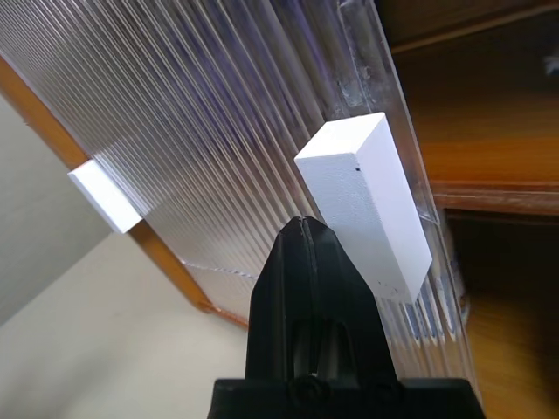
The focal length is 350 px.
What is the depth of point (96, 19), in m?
0.156
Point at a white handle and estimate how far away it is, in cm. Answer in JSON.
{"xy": [367, 201], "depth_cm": 8.3}
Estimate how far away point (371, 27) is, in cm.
8.3
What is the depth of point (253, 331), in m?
0.071
